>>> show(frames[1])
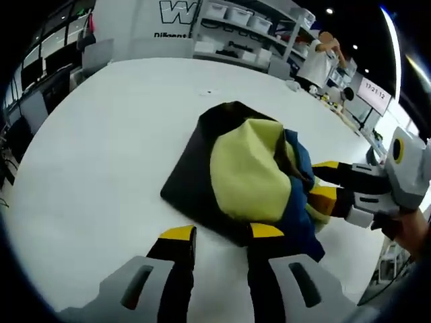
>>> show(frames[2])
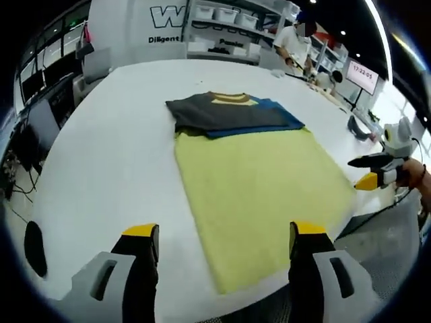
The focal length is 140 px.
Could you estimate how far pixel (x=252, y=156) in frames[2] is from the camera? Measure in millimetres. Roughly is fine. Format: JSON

{"value_mm": 243}

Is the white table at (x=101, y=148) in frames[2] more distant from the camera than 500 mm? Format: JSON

{"value": false}

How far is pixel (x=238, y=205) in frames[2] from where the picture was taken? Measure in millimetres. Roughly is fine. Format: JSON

{"value_mm": 180}

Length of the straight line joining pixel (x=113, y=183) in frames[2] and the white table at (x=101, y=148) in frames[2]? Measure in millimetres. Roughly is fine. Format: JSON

{"value_mm": 93}

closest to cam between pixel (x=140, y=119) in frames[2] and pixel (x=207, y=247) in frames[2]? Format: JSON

{"value": "pixel (x=207, y=247) in frames[2]"}

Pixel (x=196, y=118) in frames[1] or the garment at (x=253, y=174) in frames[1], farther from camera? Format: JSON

{"value": "pixel (x=196, y=118) in frames[1]"}

